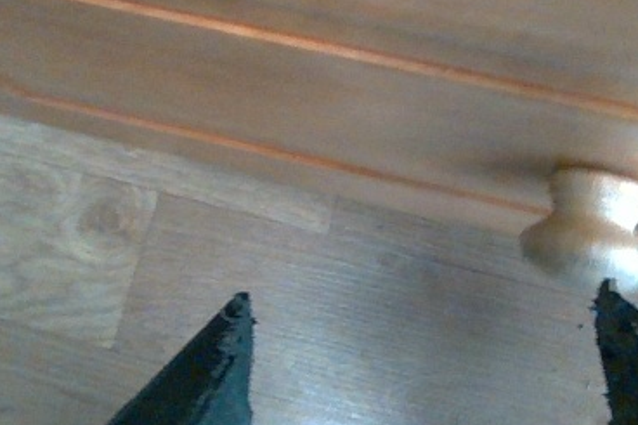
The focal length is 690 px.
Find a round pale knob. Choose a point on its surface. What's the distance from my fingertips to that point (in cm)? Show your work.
Where the fingertips would meet: at (413, 311), depth: about 10.0 cm
Round pale knob: at (593, 231), depth: about 11.7 cm
Forward = object depth - fingertip depth = 11.7 - 10.0 = 1.7 cm
Right of the fingertips: about 3.2 cm
Down from the fingertips: about -1.0 cm
Distance = sqrt(forward^2 + right^2 + down^2) = sqrt(1.7^2 + 3.2^2 + (-1.0)^2) = 3.8 cm
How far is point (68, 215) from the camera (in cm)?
47.6
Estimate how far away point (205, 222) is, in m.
0.47
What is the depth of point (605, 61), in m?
0.09
